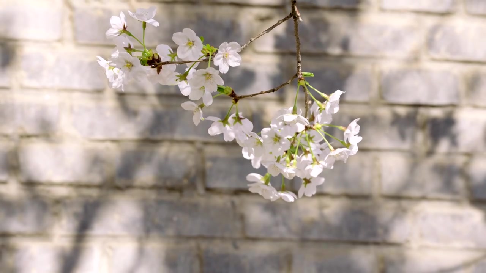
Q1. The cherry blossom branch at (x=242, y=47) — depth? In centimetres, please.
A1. 57.3 cm

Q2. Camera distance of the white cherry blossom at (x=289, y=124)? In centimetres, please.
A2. 61.0 cm

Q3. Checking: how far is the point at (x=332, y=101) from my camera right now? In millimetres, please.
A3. 629 mm

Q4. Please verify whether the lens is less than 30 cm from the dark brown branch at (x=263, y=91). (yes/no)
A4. No

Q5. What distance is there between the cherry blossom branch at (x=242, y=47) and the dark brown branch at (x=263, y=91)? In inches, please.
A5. 2.5 in

